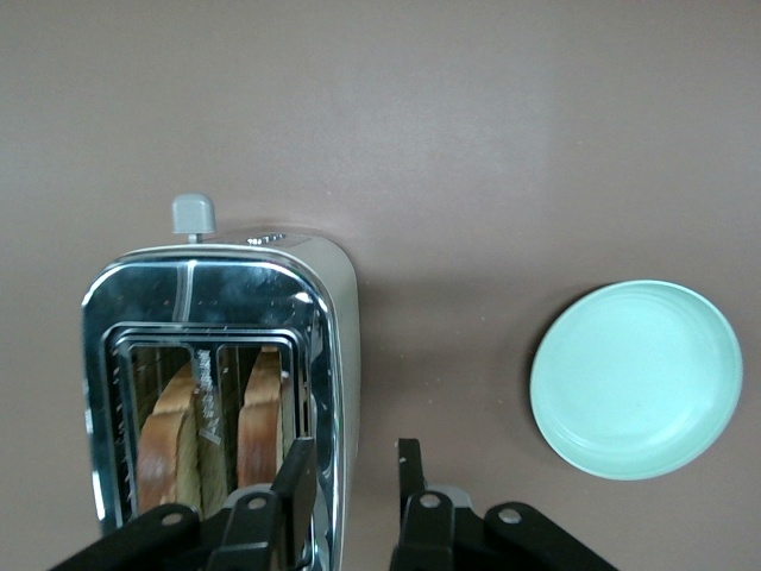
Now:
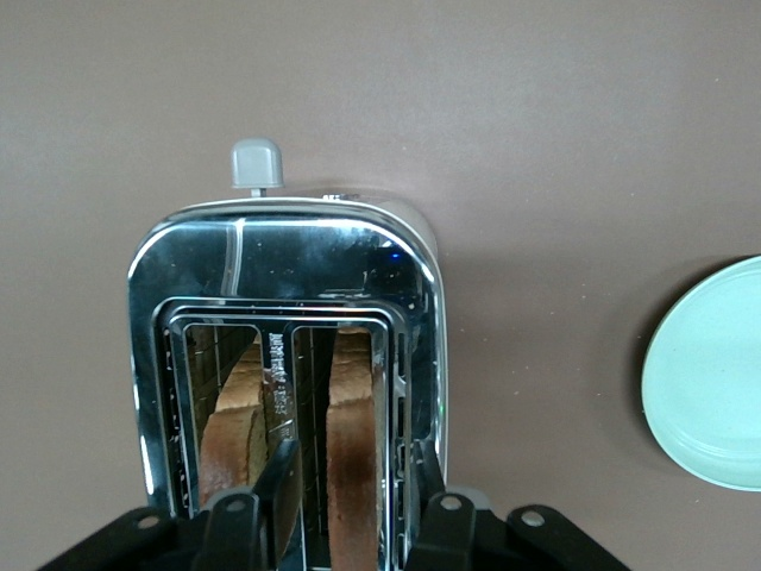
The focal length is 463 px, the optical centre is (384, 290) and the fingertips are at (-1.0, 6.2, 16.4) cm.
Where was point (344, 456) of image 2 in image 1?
[252, 449]
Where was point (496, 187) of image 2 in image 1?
[407, 226]
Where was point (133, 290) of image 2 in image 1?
[87, 318]
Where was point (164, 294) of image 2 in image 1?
[112, 321]
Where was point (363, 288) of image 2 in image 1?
[271, 315]
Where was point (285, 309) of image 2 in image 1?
[212, 333]
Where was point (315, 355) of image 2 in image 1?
[242, 368]
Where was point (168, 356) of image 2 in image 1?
[115, 372]
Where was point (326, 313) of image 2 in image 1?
[244, 335]
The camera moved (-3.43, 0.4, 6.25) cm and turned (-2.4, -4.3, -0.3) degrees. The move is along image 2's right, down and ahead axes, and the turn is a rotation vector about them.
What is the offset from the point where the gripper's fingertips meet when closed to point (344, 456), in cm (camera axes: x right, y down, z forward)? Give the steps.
Match in image 1: (252, 449)
Lens distortion: small
With the camera's turn undone = (252, 449) rotated by (2.4, 4.3, 0.3) degrees = (290, 424)
Shift in x = 290 − 344 = -54 px
Pixels from centre = 290 − 384 = -94 px
Depth = (focal length × move right − pixels from centre × move ahead) ÷ shift = (463 × (-3.43) − (-94) × 6.25) ÷ (-54) = (-1588.09 − (-587.5)) ÷ (-54) = -1000.59 ÷ (-54) = 18.5 cm
Right of the camera = (x − centre x) × depth ÷ focal length = (344 − 384) × 18.5 ÷ 463 = -1.6 cm
Down from the camera = (y − centre y) × depth ÷ focal length = (456 − 290) × 18.5 ÷ 463 = 6.6 cm
From the fingertips = (right, down, depth) − fingertips = (-1.6, 6.6, 18.5) − (-1.0, 6.2, 16.4) = (-0.6, 0.4, 2.1) cm
Between the fingers? no
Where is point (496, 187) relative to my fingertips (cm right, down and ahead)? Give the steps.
Match in image 1: (407, 226)
Lens distortion: small
With the camera's turn undone = (407, 226) rotated by (2.4, 4.3, 0.3) degrees = (443, 206)
Shift in x = 443 − 496 = -53 px
Pixels from centre = 443 − 384 = 59 px
Depth = (focal length × move right − pixels from centre × move ahead) ÷ shift = (463 × (-3.43) − 59 × 6.25) ÷ (-53) = (-1588.09 − 368.75) ÷ (-53) = -1956.84 ÷ (-53) = 36.9 cm
Right of the camera = (x − centre x) × depth ÷ focal length = (496 − 384) × 36.9 ÷ 463 = 8.9 cm
Down from the camera = (y − centre y) × depth ÷ focal length = (187 − 290) × 36.9 ÷ 463 = -8.2 cm
From the fingertips = (right, down, depth) − fingertips = (8.9, -8.2, 36.9) − (-1.0, 6.2, 16.4) = (9.9, -14.4, 20.5) cm
Between the fingers? no
